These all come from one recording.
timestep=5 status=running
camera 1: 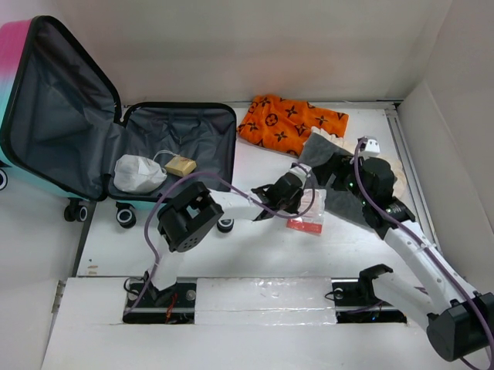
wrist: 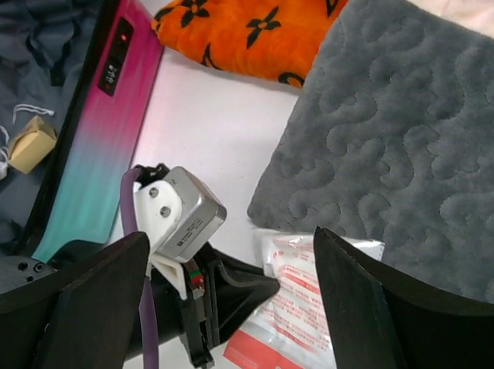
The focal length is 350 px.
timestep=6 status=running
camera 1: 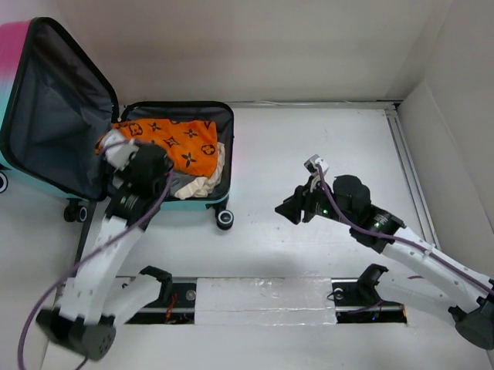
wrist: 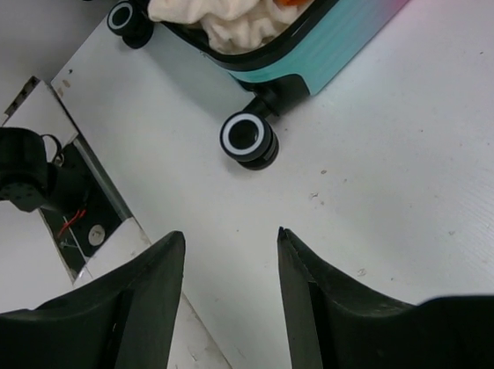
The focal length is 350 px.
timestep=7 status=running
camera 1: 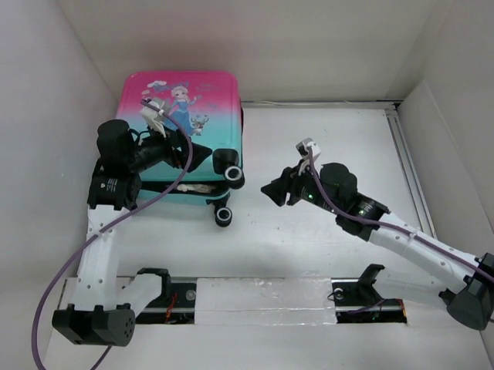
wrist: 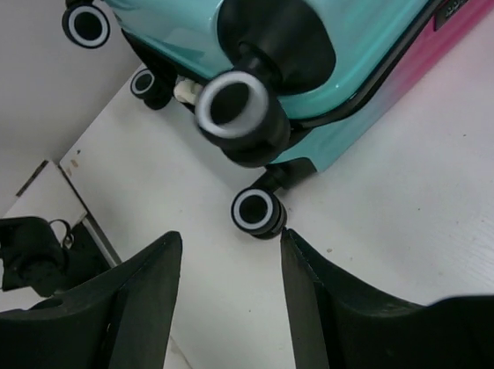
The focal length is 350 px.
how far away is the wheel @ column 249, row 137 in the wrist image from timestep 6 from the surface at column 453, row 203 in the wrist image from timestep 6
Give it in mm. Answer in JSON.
{"answer_mm": 200}
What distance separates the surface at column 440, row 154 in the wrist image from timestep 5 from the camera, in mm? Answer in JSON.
{"answer_mm": 268}
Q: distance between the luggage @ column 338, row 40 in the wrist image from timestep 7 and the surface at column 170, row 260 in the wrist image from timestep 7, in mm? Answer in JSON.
{"answer_mm": 201}
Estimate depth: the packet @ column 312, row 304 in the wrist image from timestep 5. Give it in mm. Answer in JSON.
{"answer_mm": 294}
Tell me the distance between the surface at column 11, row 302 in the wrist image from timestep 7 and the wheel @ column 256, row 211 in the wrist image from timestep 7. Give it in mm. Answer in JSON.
{"answer_mm": 490}
